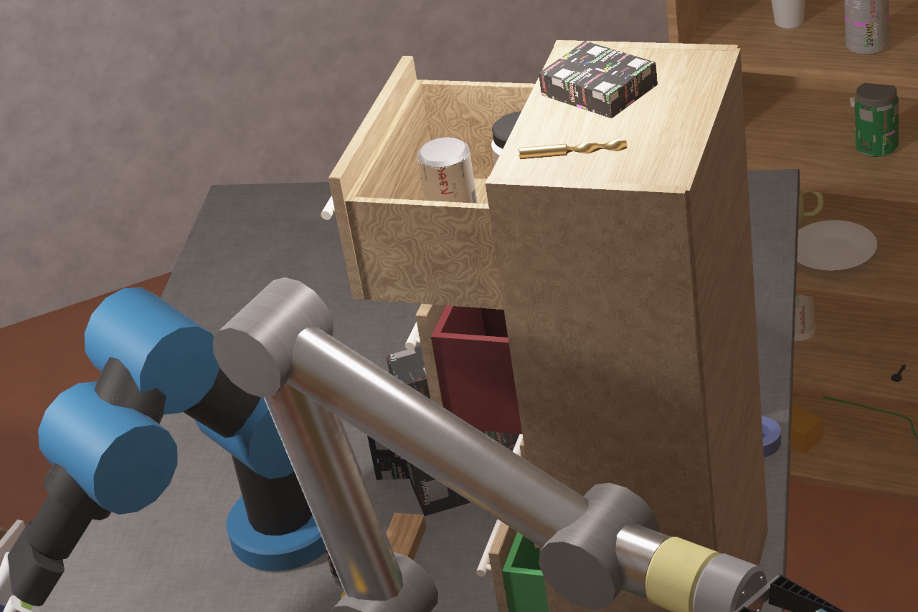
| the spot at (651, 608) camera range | 218 centimetres |
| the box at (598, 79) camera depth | 198 centimetres |
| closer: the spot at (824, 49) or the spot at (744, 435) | the spot at (744, 435) |
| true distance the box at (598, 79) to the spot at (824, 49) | 147 centimetres |
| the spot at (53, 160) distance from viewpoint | 448 centimetres |
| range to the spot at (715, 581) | 183 centimetres |
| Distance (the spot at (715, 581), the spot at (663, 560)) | 6 centimetres |
